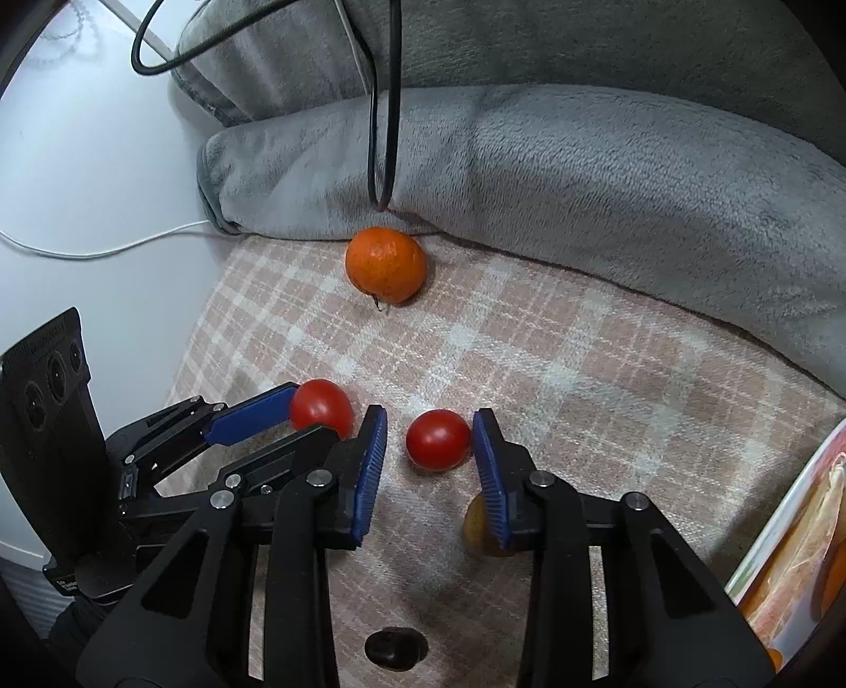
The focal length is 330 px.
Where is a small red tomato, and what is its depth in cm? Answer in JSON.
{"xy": [438, 440], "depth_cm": 11.5}
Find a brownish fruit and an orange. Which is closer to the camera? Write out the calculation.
Brownish fruit: at (478, 529), depth ≈ 9.5 cm
Orange: at (385, 264), depth ≈ 14.4 cm
Compare the depths: 9.5 < 14.4
Closer: brownish fruit
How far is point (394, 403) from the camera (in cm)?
15.0
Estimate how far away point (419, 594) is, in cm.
11.0
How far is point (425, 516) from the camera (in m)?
0.12
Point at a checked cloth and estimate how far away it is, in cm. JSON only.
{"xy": [581, 370], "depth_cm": 12.1}
